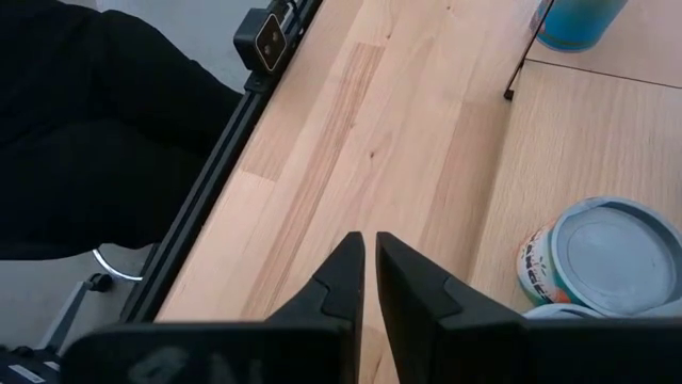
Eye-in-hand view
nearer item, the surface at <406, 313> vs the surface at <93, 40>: the surface at <406, 313>
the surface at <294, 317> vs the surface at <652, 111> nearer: the surface at <294, 317>
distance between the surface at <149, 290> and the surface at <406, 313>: 29.5 cm
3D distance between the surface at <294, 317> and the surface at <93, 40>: 65.0 cm
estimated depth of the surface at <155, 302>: 30.0 cm
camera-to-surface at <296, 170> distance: 33.1 cm
